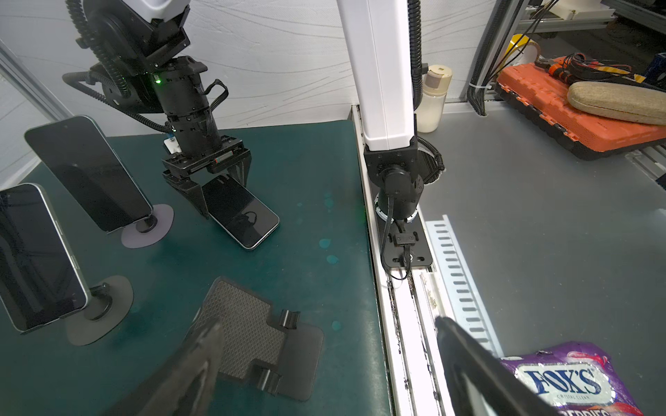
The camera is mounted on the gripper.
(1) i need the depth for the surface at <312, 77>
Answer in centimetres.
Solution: It's roughly 53.7 centimetres from the lens.
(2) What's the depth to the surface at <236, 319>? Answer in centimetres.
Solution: It's roughly 21.5 centimetres from the lens.
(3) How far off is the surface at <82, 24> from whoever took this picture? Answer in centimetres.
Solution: I'd say 20.8 centimetres.
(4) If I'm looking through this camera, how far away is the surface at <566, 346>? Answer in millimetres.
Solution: That's 267 millimetres.
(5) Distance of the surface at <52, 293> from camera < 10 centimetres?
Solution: no
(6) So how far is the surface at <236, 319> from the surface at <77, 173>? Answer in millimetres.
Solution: Roughly 293 millimetres in a straight line.
